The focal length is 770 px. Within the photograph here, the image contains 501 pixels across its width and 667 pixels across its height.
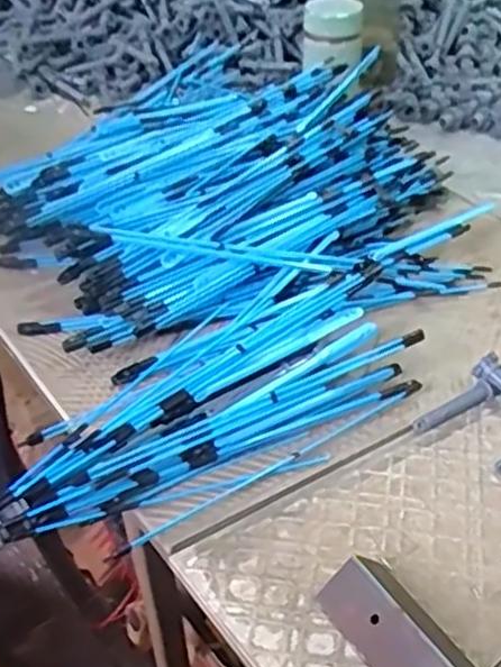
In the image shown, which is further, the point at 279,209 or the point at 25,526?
the point at 279,209

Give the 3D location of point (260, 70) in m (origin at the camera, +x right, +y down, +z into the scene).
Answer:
(0.014, -0.304, 1.008)

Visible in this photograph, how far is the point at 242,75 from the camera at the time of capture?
3.112 feet

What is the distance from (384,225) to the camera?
0.743 m

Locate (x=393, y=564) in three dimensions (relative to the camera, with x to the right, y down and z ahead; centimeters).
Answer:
(8.8, 14.1, 45.0)

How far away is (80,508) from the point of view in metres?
0.462

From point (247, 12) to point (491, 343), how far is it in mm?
600

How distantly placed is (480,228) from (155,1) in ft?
1.809

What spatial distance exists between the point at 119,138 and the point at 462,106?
40.9cm

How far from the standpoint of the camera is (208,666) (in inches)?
36.85

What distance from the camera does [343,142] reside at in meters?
0.725

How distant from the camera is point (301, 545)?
0.463 meters

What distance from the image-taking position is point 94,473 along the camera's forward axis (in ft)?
1.558

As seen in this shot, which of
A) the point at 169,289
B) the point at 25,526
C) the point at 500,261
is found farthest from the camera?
the point at 500,261

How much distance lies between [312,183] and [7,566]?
3.214ft

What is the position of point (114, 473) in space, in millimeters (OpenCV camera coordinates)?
(-86, 89, 479)

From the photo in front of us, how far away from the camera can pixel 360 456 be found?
52.8 cm

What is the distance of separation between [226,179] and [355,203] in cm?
11.4

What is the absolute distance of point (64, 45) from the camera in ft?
3.572

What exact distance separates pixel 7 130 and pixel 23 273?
12.29 inches

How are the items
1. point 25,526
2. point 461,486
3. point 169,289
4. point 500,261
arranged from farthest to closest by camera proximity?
point 500,261 > point 169,289 > point 461,486 > point 25,526

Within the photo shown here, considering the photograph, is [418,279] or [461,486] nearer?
[461,486]
